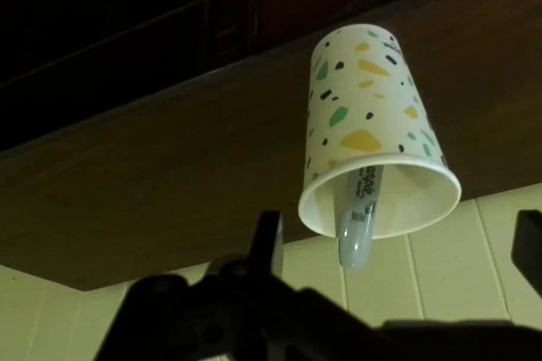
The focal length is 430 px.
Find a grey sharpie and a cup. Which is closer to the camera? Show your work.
Grey sharpie: pixel (356, 236), depth ≈ 25.1 cm
Cup: pixel (370, 100), depth ≈ 22.2 cm
Comparison: 22.2 < 25.1
Closer: cup
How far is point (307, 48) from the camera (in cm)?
28.1
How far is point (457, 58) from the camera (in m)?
0.30
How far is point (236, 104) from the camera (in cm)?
32.1
